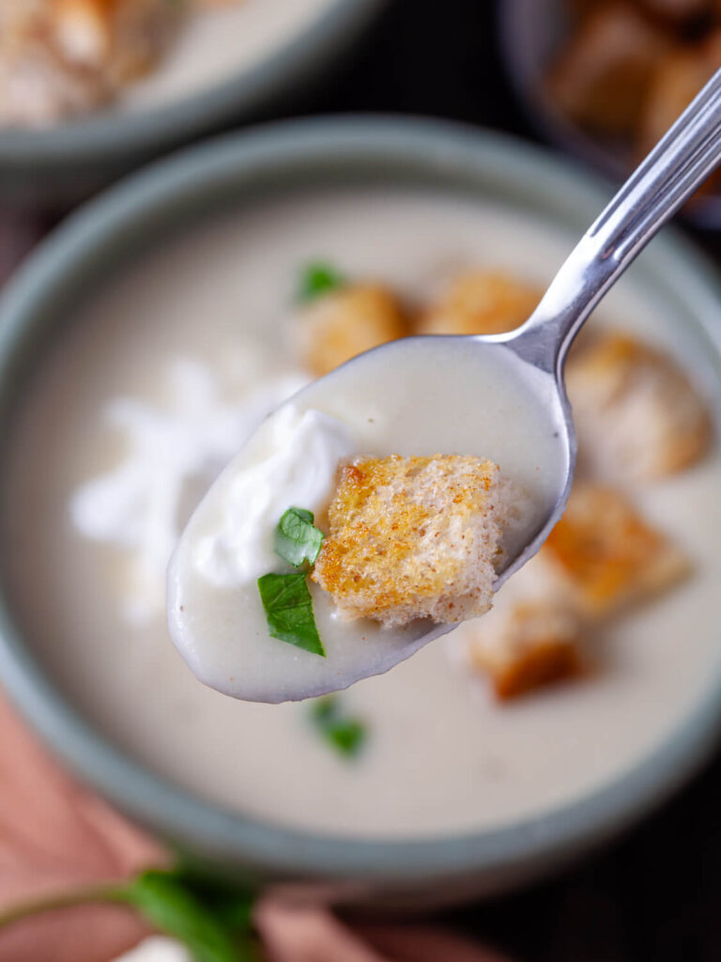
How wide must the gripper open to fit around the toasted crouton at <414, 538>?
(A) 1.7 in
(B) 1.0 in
B

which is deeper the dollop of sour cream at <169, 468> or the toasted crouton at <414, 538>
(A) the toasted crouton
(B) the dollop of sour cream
B

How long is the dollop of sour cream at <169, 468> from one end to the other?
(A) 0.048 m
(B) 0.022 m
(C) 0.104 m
A

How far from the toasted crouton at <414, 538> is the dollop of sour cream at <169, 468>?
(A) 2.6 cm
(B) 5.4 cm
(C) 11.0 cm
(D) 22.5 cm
C

